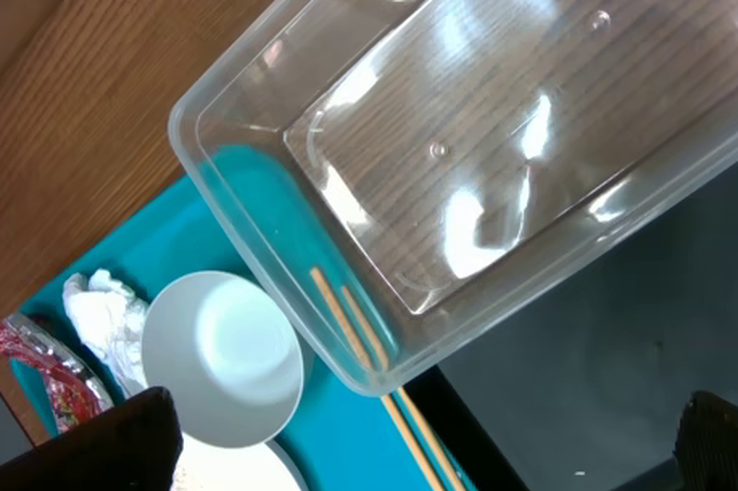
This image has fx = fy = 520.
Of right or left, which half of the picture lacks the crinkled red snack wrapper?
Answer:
Right.
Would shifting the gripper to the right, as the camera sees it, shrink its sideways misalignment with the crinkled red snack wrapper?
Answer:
No.
